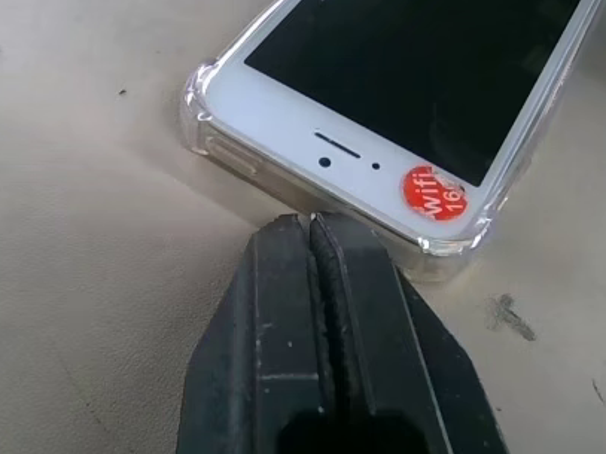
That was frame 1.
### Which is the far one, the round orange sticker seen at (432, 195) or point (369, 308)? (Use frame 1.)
round orange sticker seen at (432, 195)

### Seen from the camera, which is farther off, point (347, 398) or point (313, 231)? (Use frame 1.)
point (313, 231)

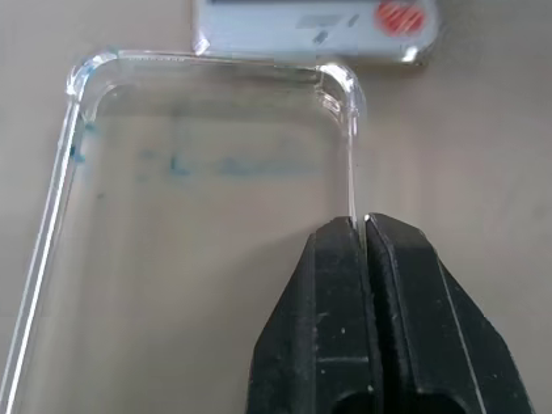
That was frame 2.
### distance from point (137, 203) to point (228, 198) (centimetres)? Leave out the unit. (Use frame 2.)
1.8

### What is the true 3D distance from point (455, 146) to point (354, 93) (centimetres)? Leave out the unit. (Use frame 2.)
2.5

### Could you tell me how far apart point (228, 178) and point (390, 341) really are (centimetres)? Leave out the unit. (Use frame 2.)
5.7

